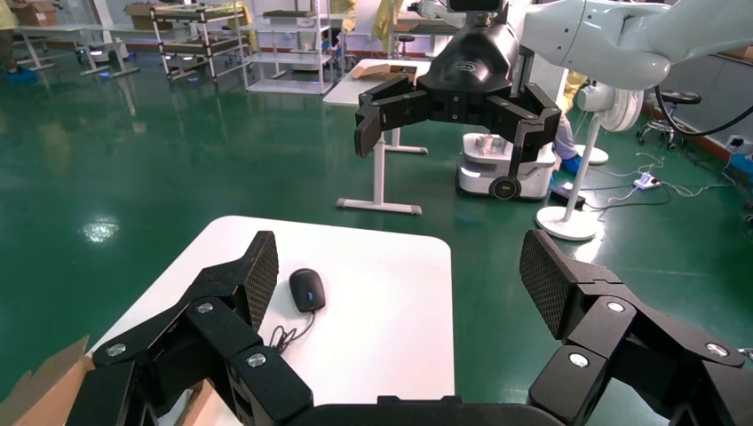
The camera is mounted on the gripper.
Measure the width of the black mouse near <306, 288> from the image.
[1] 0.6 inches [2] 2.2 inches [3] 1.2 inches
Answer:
2
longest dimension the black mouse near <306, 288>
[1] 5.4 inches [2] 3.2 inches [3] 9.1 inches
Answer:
2
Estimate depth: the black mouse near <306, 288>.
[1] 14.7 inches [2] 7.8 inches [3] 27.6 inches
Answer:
3
